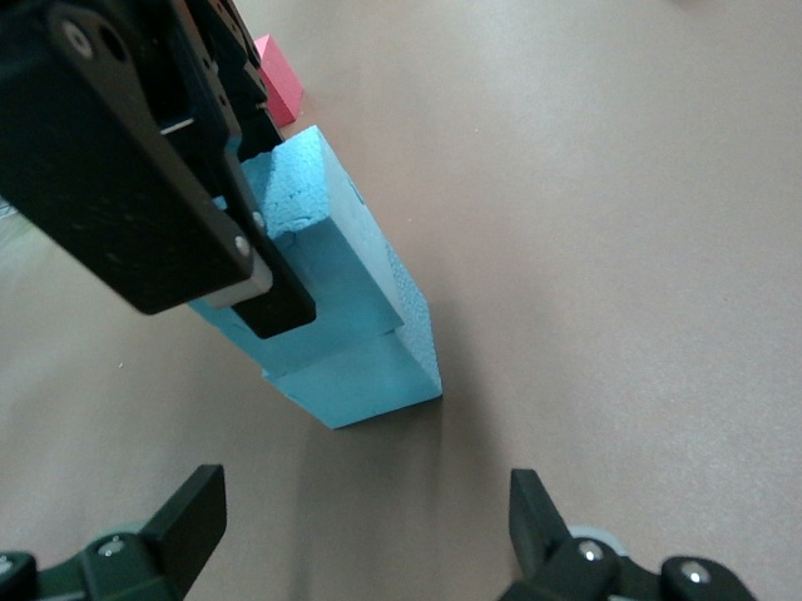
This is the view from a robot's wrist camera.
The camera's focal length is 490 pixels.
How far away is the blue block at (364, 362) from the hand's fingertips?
2.0 in from the fingertips.

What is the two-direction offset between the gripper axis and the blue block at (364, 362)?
It's 0.2 in left and 1.2 in up.

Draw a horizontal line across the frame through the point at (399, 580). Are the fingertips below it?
No.

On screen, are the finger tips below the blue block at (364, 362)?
Yes.

